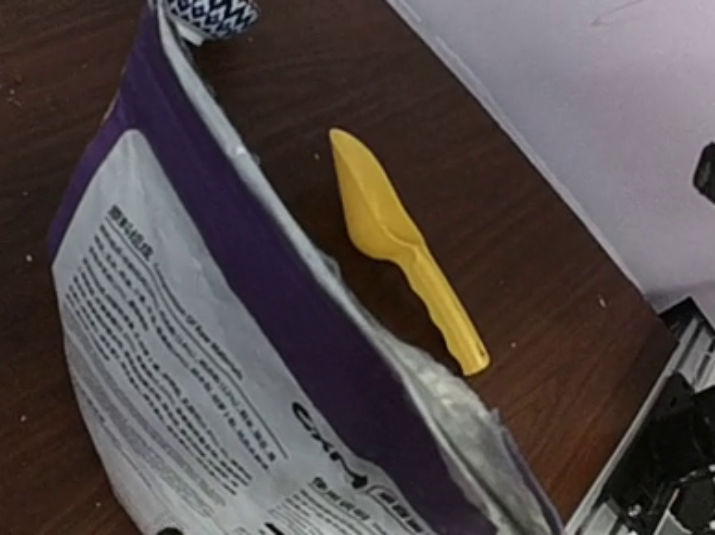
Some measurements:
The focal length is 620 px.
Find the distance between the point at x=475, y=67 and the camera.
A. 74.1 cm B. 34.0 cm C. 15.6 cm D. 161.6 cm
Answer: A.
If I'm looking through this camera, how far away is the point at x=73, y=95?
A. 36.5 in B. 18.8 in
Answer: B.
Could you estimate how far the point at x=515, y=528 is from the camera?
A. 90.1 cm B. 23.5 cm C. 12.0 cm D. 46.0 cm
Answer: C.
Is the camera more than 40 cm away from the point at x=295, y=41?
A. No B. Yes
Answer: B.
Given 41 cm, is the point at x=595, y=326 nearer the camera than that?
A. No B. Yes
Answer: A.
